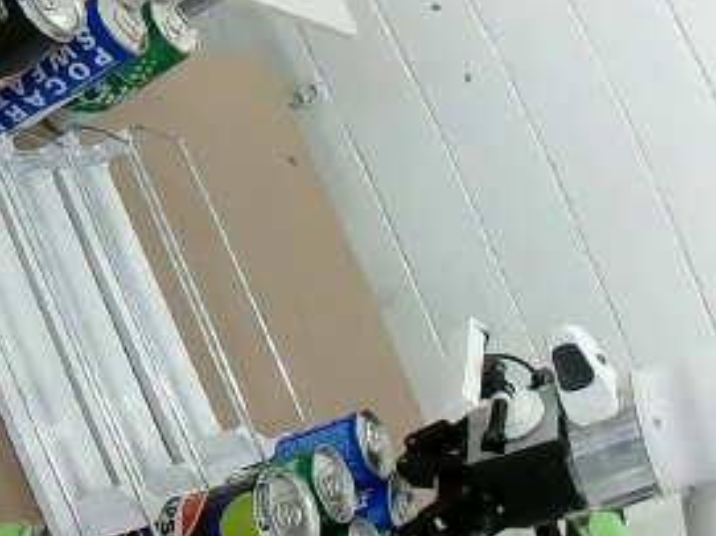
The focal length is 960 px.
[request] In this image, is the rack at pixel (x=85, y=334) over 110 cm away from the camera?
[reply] No.
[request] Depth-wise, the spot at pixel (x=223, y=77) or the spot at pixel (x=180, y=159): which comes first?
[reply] The spot at pixel (x=180, y=159).
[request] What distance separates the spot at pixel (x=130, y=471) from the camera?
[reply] 60.8 cm.
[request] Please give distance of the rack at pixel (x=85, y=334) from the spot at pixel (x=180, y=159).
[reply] 27.8 cm.
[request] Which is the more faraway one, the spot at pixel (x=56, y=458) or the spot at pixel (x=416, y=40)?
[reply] The spot at pixel (x=416, y=40).
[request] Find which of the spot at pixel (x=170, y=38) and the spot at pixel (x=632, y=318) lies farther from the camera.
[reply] The spot at pixel (x=632, y=318).
